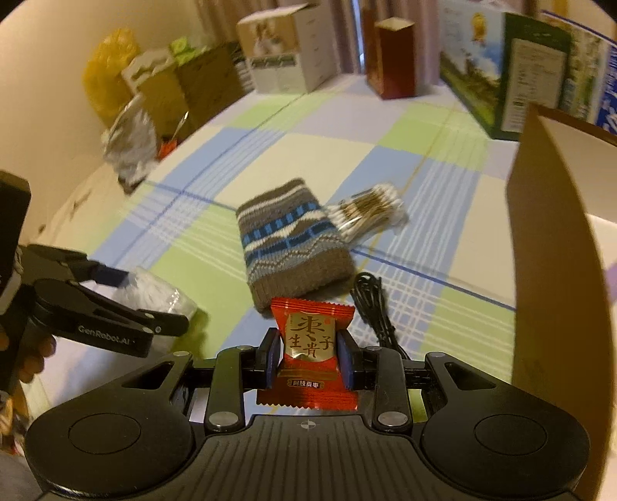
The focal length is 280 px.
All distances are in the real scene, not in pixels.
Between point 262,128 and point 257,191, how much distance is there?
17.6 cm

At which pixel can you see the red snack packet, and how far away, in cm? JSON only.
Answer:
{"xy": [312, 347], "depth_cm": 13.0}

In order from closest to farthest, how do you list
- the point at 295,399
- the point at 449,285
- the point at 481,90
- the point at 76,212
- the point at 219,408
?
the point at 219,408 → the point at 295,399 → the point at 449,285 → the point at 481,90 → the point at 76,212

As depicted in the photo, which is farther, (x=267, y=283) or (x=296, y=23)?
(x=296, y=23)

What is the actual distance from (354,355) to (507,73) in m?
0.399

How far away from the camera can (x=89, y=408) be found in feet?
0.158

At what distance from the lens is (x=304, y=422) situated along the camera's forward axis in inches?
2.24

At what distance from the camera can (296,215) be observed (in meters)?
0.270

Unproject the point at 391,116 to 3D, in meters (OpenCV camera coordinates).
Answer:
(0.134, -0.241, 0.403)

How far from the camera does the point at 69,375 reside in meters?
0.234

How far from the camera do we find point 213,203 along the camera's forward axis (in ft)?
1.159

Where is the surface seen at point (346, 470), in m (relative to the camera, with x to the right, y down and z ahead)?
(0.007, 0.037, 0.043)

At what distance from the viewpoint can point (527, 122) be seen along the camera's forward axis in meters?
0.185

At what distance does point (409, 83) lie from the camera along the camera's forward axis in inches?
16.16

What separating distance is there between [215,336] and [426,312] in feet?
0.594

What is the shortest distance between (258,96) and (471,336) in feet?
1.957

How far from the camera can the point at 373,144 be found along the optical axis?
1.190ft

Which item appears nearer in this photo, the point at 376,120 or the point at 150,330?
the point at 150,330
